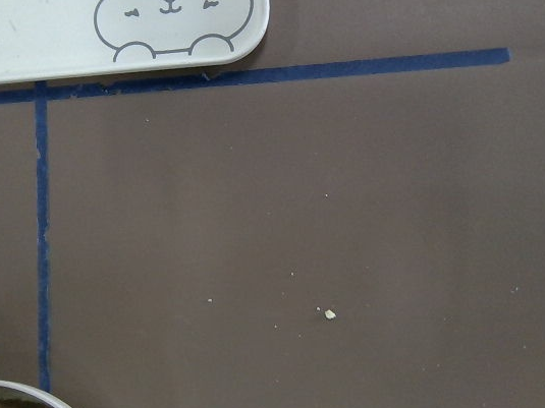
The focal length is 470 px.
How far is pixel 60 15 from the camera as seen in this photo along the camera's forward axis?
34.2cm

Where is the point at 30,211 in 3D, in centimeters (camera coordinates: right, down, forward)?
(-18.1, 0.5, 35.0)

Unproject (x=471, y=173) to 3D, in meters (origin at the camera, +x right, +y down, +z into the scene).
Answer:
(0.126, -0.019, 0.300)

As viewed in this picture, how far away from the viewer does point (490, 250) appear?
0.299 m

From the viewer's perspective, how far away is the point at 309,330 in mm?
318

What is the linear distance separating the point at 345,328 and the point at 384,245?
60mm

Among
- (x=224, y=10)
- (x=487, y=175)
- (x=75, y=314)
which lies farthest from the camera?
(x=75, y=314)

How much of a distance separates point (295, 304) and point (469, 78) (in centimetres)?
18.5

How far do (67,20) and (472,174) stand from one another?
30.3cm

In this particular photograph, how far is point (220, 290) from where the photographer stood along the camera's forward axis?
0.327 meters

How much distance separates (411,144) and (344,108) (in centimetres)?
4.9

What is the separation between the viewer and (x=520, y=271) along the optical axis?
296 millimetres

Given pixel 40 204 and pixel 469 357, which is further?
pixel 40 204

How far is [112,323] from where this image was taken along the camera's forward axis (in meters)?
0.341

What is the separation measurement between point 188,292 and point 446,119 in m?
0.208

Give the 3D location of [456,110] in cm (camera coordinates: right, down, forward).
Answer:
(11.7, -6.0, 30.0)

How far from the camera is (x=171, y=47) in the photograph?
328 millimetres

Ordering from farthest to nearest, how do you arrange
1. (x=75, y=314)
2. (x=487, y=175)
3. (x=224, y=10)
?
(x=75, y=314) → (x=224, y=10) → (x=487, y=175)

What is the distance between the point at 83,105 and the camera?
0.342 metres

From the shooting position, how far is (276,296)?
32.1 cm

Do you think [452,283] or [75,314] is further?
[75,314]

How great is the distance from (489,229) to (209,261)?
7.26 inches

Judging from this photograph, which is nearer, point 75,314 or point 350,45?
point 350,45
